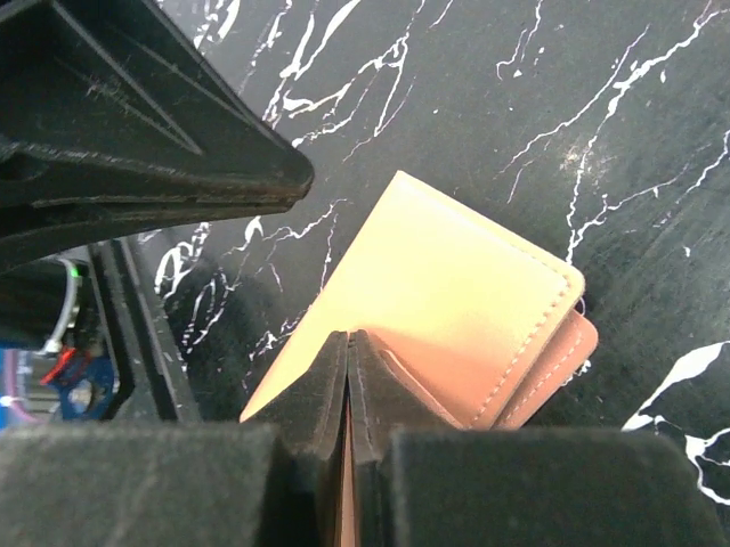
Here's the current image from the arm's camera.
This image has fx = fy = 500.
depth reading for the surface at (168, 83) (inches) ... 5.5
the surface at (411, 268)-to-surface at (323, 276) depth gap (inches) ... 1.8
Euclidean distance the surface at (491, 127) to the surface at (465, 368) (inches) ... 3.1
